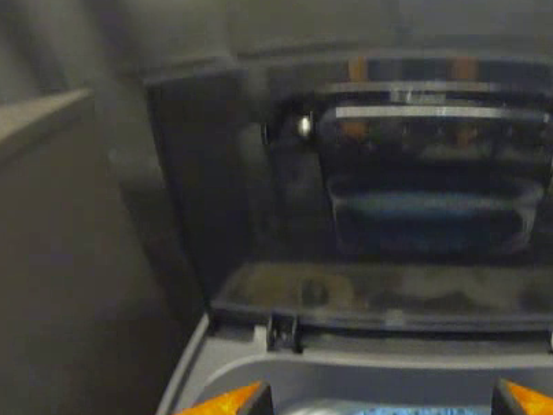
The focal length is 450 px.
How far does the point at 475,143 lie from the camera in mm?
229

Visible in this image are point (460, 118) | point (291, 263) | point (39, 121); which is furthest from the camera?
point (291, 263)

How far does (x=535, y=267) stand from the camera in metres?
0.263

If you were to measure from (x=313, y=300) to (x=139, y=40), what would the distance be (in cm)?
67.5

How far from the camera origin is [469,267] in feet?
0.915

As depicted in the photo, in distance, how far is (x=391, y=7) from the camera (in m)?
0.632

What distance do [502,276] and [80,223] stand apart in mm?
299

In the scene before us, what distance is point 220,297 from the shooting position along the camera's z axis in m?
0.359

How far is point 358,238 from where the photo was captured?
29.3 cm

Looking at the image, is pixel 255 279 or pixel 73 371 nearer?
pixel 73 371

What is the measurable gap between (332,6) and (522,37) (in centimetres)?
31.0

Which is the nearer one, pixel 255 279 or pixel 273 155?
pixel 273 155

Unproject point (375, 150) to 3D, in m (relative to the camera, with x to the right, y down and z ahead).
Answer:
(0.056, -0.038, 0.252)

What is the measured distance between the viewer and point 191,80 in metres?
0.263

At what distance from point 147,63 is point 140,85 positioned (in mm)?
49

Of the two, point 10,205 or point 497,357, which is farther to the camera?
point 497,357

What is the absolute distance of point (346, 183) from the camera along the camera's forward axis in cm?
27.1

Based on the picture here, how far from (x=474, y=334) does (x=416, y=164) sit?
0.554ft

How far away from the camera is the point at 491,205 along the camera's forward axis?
24.7 centimetres

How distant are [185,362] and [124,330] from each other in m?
0.057

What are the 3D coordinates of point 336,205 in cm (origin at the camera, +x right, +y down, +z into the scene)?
(3.8, -0.2, 28.3)

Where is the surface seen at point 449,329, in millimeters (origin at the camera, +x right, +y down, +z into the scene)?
(126, 106, 308)

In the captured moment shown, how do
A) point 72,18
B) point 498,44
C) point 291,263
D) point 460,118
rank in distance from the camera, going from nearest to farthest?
point 460,118, point 291,263, point 498,44, point 72,18
